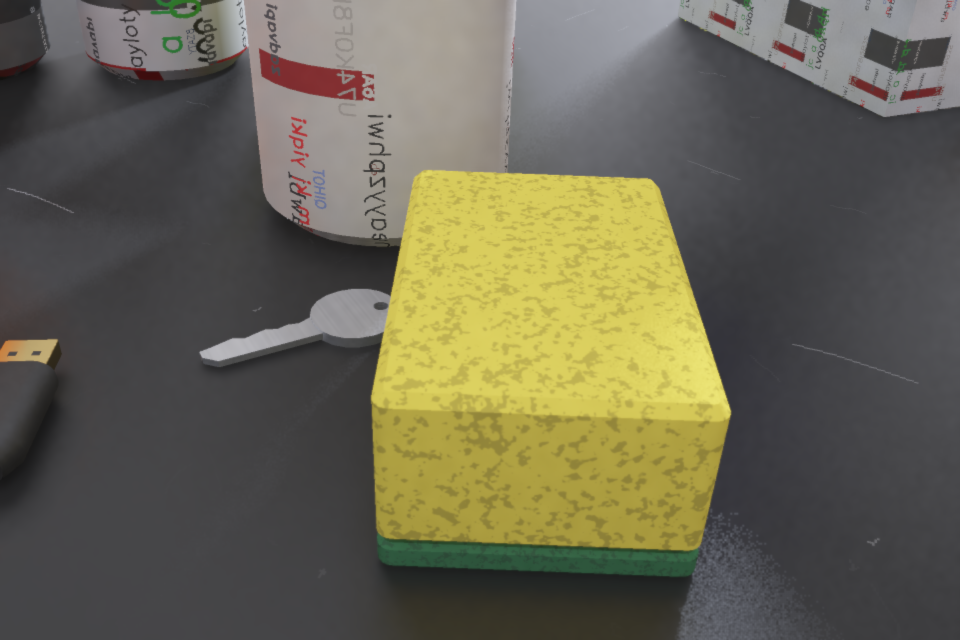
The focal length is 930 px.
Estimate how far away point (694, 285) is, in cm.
26.5
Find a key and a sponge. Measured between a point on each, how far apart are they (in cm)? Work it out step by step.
Key: pixel (324, 323), depth: about 23.7 cm
Sponge: pixel (543, 381), depth: about 15.8 cm
Offset in the image plane: about 5.1 cm
Depth offset = 23.7 - 15.8 = 7.9 cm
Total distance = sqrt(offset in the image plane^2 + depth offset^2) = sqrt(5.1^2 + 7.9^2) = 9.4 cm
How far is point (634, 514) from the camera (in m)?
0.165
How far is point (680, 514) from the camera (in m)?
0.165
